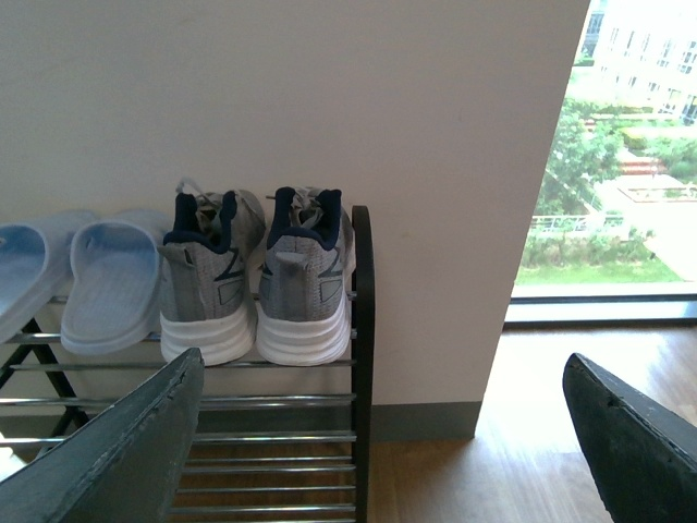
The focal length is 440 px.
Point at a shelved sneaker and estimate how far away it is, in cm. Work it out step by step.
Location: (207, 311)
Opposite edges: (162, 271), (246, 279)
Size in pixels = √((246 - 162)² + (279 - 271)²) = 84 px
Physical size ≈ 7.0 cm
Depth = focal length × physical size / size in pixels = 440 × 7.0 / 84 = 36.7 cm
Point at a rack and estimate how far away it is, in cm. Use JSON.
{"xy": [253, 479], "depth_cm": 81.0}
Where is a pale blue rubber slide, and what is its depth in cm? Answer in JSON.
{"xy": [112, 307], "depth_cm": 39.4}
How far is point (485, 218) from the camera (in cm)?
57.5
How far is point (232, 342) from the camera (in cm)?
38.5
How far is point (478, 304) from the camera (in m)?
0.659
